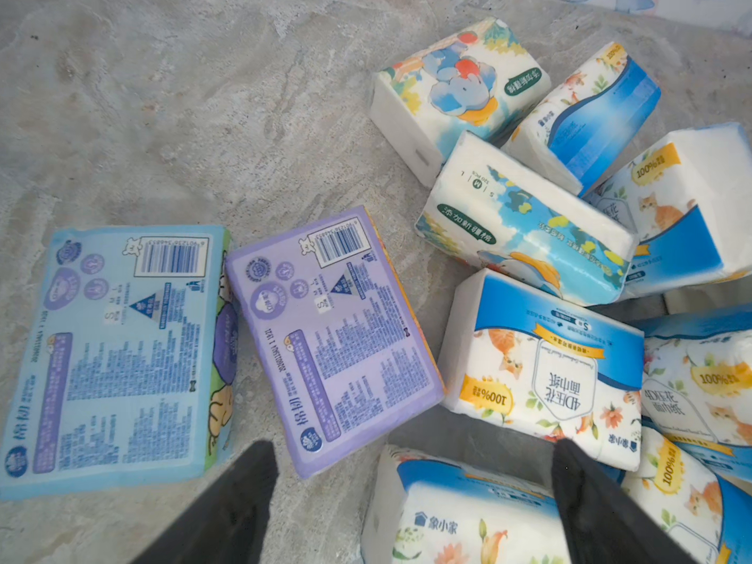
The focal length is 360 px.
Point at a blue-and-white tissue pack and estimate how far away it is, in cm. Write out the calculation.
Pixel: (580, 126)
Edges: (553, 90), (621, 151)
Apparent size = √((621 - 553)² + (151 - 90)²) = 91 px
Real size ≈ 6.8 cm
Distance from the camera = focal length × real size / apparent size = 360 × 6.8 / 91 = 26.9 cm
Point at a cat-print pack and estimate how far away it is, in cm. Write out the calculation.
Pixel: (541, 365)
Edges: (527, 434), (571, 305)
Apparent size = √((571 - 527)² + (434 - 305)²) = 136 px
Real size ≈ 8.6 cm
Distance from the camera = focal length × real size / apparent size = 360 × 8.6 / 136 = 22.8 cm
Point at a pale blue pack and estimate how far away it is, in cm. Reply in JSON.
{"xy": [120, 416], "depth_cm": 18.8}
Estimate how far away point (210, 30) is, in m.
0.329
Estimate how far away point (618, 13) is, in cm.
45.8
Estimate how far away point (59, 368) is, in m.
0.188
